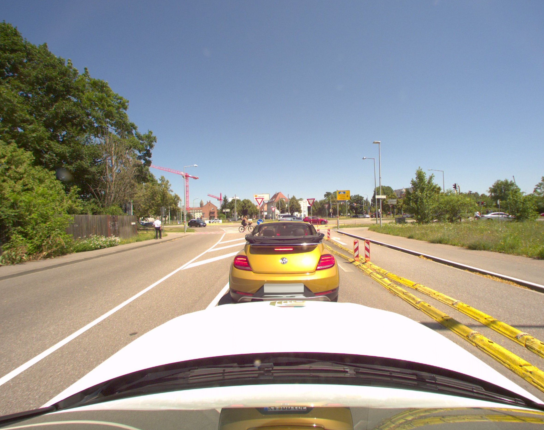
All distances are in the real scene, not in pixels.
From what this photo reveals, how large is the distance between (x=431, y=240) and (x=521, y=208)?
2128cm

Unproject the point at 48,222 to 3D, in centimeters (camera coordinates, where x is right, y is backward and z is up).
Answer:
(-1026, -1103, -36)

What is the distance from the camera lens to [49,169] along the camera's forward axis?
1627cm

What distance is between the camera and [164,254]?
36.4 feet

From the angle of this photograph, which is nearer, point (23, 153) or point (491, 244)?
point (491, 244)

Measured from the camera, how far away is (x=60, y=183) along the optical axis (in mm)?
15906

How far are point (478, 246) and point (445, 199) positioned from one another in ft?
60.6

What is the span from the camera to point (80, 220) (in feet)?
44.7

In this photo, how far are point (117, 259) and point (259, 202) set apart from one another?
12981 millimetres

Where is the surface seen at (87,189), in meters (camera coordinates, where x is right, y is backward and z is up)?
(-13.60, -17.52, 1.84)

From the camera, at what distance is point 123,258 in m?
10.7

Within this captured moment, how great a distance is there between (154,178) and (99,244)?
12.9m

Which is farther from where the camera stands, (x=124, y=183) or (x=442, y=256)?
(x=124, y=183)

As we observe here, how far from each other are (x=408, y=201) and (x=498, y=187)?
75.0 meters

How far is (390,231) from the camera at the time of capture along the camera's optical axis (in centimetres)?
1533

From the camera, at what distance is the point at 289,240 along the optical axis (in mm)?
3716

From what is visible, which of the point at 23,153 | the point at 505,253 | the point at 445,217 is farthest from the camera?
the point at 445,217

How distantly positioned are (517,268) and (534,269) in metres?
0.32

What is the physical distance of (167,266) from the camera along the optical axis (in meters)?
7.81

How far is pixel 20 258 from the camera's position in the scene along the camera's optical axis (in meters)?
9.62

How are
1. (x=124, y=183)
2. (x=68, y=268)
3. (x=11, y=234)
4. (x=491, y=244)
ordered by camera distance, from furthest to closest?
(x=124, y=183)
(x=11, y=234)
(x=68, y=268)
(x=491, y=244)

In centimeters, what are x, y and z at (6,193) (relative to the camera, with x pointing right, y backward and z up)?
(-1201, -1095, 97)
